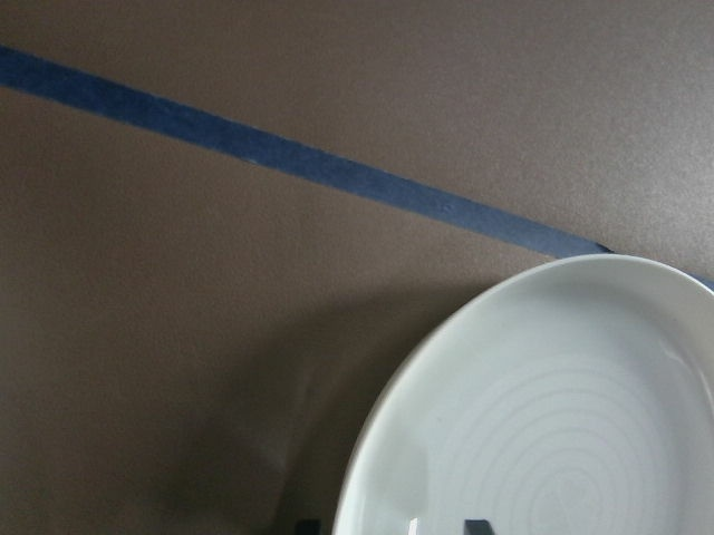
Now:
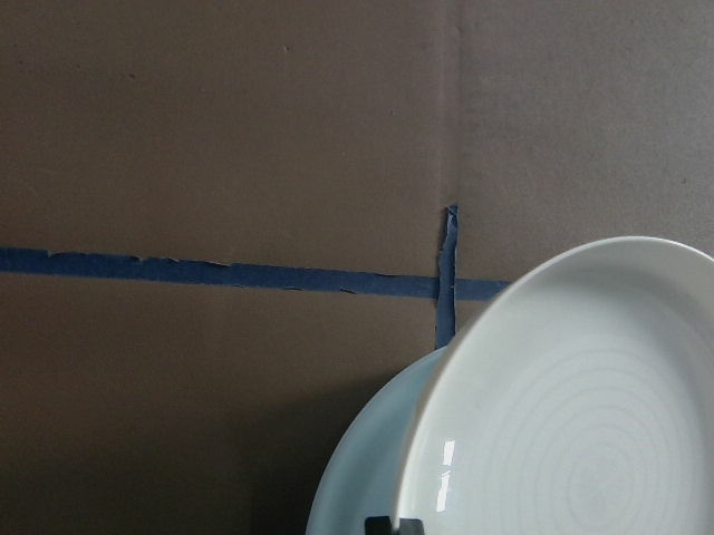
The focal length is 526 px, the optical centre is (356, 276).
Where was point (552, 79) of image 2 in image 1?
out of view
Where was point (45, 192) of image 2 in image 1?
out of view
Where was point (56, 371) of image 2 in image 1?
out of view
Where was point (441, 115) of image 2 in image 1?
out of view
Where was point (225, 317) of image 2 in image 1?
out of view
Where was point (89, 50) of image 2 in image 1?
out of view
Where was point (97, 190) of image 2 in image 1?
out of view
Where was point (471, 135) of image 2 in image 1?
out of view
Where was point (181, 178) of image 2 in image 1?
out of view
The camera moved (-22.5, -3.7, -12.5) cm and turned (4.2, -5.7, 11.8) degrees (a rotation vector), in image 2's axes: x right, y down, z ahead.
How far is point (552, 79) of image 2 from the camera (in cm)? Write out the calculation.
Match in image 1: out of view, so can't triangulate
Estimated depth ≈ 26.5 cm
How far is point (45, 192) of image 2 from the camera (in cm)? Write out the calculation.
Match in image 1: out of view, so can't triangulate
Estimated depth ≈ 20.7 cm
